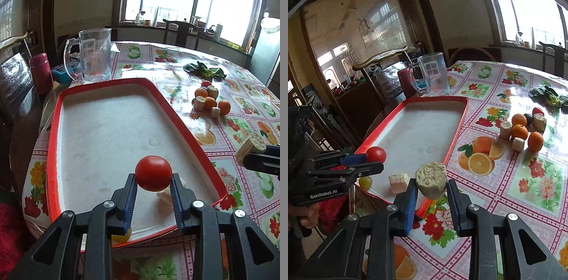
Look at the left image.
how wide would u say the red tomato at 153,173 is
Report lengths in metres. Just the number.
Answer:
0.030
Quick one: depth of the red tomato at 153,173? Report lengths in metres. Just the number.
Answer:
0.106
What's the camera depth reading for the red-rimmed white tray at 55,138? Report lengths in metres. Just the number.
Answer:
0.181
